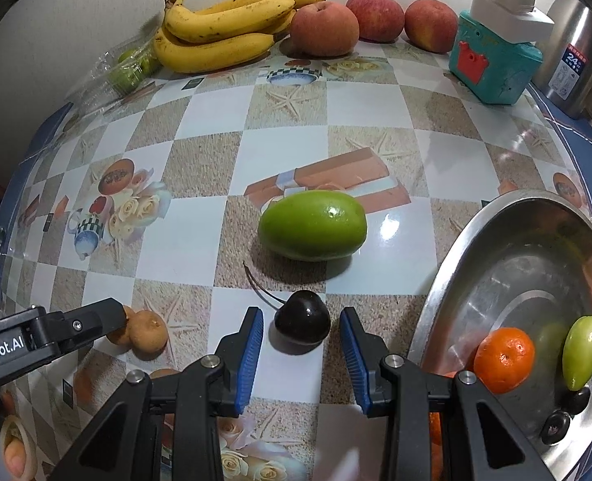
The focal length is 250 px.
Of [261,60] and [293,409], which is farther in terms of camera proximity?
[261,60]

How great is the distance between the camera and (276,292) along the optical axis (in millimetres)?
138

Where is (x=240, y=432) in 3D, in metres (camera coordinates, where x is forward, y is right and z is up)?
(0.111, -0.032, -0.109)

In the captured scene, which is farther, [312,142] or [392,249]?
[312,142]

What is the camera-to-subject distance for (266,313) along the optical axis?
0.441ft

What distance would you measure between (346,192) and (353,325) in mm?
86

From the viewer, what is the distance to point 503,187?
0.459 ft

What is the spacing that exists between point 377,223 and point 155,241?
5.87 inches

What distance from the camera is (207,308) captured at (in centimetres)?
13.9

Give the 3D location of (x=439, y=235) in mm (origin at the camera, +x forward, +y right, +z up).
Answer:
(136, 88, 4)

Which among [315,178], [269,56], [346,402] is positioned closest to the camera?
[346,402]

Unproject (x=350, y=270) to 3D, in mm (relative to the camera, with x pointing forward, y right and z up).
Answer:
(137, 30, -17)

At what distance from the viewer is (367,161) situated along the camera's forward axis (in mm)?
160

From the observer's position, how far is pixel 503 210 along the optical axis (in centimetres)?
10.4

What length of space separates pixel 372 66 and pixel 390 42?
0.08 meters

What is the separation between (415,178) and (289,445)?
0.595 ft

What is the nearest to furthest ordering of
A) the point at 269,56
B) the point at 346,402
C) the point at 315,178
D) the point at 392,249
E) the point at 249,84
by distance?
the point at 346,402 < the point at 392,249 < the point at 315,178 < the point at 249,84 < the point at 269,56

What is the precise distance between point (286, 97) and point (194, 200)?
0.12 meters

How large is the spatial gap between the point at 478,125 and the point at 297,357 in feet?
0.77

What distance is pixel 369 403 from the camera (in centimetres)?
6.1

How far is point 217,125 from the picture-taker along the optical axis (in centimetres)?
19.0

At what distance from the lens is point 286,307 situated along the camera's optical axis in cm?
11.8

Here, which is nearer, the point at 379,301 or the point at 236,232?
the point at 379,301
